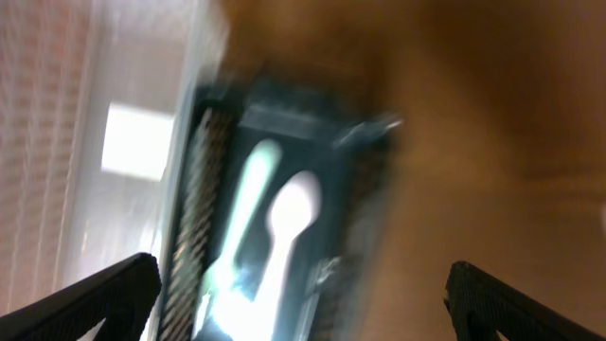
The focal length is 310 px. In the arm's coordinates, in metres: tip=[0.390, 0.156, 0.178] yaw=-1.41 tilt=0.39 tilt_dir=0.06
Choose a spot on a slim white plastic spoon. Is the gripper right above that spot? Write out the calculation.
Slim white plastic spoon: pixel (295, 205)
Spot straight below the gripper: (292, 199)
Gap right in the image ≈ 0.003 m
Gap up in the image ≈ -0.006 m
Image right, in the arm's axes = (cos(yaw), sin(yaw)) = (cos(-1.41), sin(-1.41)) = (0.160, -0.987)
Image up, in the arm's axes = (-sin(yaw), cos(yaw)) = (0.987, 0.160)
Move = gap right × image right + gap up × image up = 0.003 × (0.160, -0.987) + (-0.006) × (0.987, 0.160) = (-0.005, -0.004) m
Target = tip + move = (0.390, 0.156) + (-0.005, -0.004) = (0.385, 0.152) m
Distance to move = √((-0.005)² + (-0.004)²) = 0.006 m
Lined up (within 0.02 m)? 0.006 < 0.02, so yes
